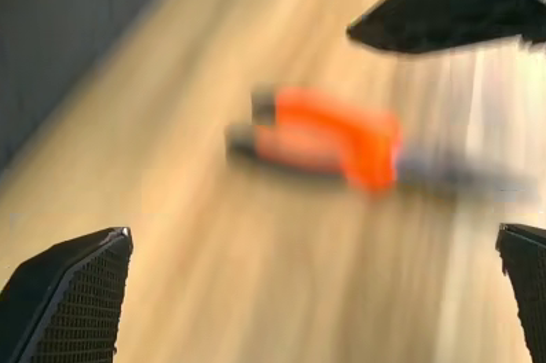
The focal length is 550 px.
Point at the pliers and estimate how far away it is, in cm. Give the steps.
Location: (306, 132)
Endpoints: (252, 117), (524, 193)
Span in the image = √((524 − 252)² + (193 − 117)²) = 282 px
Real span ≈ 15.3 cm
Depth = focal length × real span ÷ span in the image = 550 × 15.3 ÷ 282 = 29.8 cm
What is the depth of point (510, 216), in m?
0.27
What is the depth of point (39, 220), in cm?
27.7
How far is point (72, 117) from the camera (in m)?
0.32
